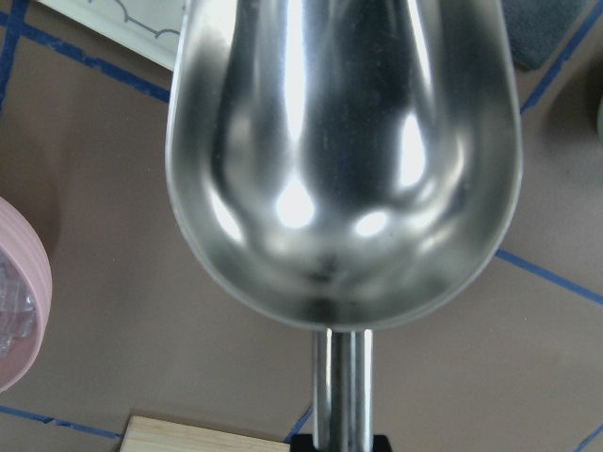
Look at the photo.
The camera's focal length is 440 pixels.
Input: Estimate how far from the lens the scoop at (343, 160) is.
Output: 0.152 metres
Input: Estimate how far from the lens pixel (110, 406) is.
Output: 0.489 metres
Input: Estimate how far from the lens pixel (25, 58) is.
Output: 0.338 metres
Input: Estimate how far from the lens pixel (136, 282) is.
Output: 0.427 metres
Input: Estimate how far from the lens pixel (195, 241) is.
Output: 0.141 metres
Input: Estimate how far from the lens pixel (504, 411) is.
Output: 0.551 metres
